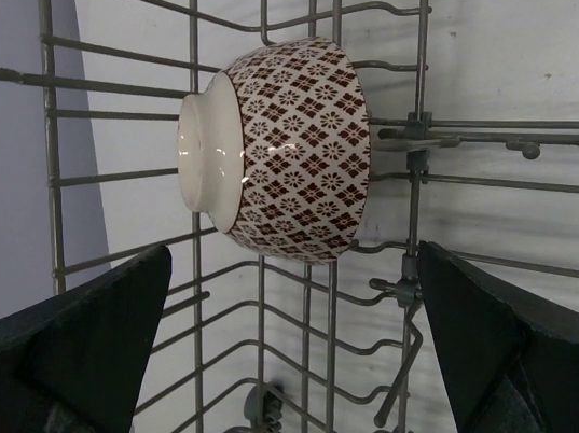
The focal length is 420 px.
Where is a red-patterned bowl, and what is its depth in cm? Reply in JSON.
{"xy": [291, 148], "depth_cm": 16.4}
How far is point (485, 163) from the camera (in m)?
0.236
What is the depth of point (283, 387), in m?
0.326
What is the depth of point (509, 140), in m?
0.201
